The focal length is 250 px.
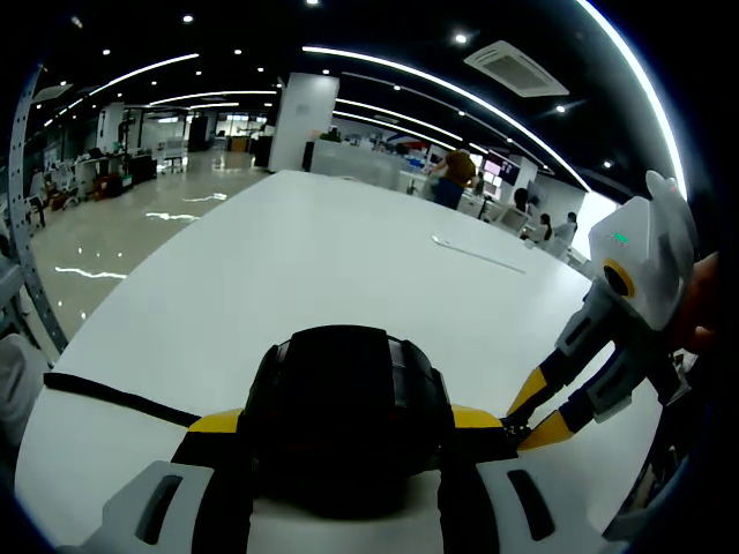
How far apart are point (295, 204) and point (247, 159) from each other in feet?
18.30

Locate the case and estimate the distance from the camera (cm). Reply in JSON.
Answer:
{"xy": [348, 417], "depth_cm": 6.6}

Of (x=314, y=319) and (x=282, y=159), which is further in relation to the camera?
(x=282, y=159)

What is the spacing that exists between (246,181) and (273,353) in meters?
4.60

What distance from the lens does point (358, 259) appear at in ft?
1.11

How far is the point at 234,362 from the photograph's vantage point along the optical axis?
155 mm

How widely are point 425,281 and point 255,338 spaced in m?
0.24

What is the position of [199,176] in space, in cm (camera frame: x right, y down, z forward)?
(-297.3, -221.6, 360.6)

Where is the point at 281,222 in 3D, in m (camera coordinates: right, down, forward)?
(-0.126, -0.119, 0.393)

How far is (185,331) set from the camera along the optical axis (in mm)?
161

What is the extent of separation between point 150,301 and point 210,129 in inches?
257.52

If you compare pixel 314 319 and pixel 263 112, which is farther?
pixel 263 112

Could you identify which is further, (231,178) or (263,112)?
(263,112)

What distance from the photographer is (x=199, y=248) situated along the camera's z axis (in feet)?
0.87

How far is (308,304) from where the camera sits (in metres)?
0.23

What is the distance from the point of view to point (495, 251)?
63.8 centimetres

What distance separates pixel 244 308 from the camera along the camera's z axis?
203 millimetres

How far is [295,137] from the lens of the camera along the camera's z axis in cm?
464.2
